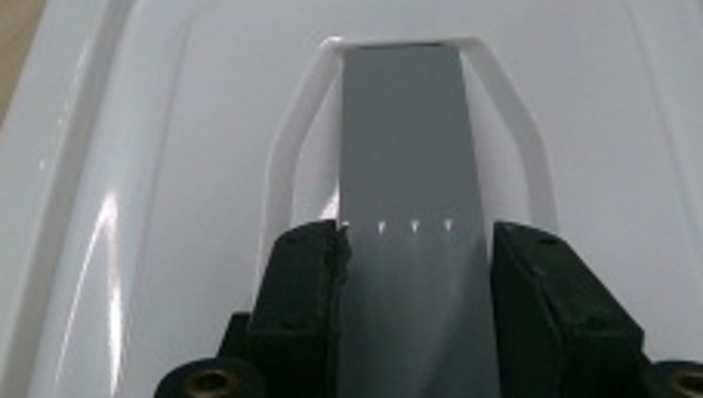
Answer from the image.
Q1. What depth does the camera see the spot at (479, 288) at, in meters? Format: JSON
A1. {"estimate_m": 0.099}

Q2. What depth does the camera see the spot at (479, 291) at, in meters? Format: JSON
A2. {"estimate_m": 0.099}

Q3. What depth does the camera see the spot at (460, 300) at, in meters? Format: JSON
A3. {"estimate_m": 0.098}

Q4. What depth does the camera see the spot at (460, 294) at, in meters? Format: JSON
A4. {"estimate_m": 0.098}

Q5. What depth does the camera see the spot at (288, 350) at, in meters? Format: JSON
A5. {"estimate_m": 0.073}

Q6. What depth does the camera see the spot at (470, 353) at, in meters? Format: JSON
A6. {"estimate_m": 0.095}

